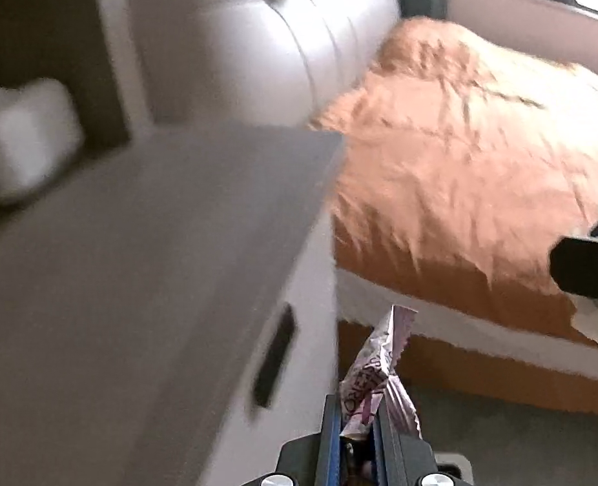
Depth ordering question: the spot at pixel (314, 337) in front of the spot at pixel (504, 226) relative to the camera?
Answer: Yes
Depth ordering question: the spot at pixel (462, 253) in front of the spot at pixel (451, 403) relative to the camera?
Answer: Yes
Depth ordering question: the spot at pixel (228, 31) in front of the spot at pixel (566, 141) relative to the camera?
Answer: Yes
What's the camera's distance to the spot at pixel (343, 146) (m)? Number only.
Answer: 0.312
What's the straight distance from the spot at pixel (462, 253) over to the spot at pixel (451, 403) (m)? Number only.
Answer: 0.517
